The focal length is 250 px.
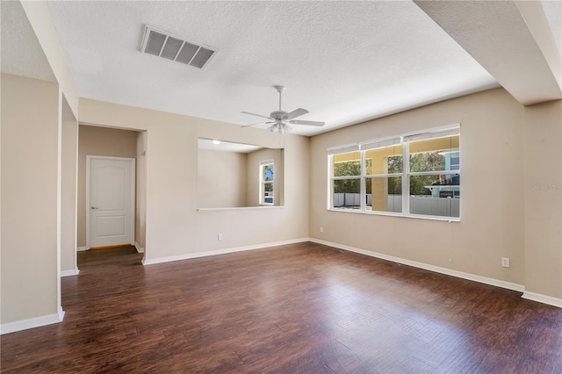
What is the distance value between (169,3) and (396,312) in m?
3.60

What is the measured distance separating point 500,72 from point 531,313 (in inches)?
100

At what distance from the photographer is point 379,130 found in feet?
16.5

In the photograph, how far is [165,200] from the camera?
4.64 meters

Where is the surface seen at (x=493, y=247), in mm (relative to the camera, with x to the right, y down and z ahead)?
(3003, 848, 3568)

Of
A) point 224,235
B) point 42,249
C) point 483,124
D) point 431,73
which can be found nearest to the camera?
point 42,249

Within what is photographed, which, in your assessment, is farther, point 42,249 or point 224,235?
point 224,235

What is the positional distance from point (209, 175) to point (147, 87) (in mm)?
4811

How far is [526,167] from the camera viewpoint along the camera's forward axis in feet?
10.5

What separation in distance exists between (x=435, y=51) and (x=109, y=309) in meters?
4.47

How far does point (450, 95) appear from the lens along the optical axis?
3842 mm

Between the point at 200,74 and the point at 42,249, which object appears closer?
the point at 42,249

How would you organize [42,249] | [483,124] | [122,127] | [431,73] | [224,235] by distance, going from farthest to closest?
[224,235]
[122,127]
[483,124]
[431,73]
[42,249]

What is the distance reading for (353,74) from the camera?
3121 mm

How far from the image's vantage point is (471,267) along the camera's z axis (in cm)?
377

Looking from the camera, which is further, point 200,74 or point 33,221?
point 200,74

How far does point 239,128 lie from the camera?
5.51m

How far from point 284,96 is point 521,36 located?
2.65 metres

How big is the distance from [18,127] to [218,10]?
219 centimetres

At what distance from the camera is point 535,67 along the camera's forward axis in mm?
2234

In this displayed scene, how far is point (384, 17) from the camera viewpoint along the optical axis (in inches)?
82.1

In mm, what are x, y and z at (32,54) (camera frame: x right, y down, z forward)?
(-2006, -1065, 2039)

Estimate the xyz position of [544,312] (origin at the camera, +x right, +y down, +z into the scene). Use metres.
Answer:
(2.86, 1.37, 2.75)
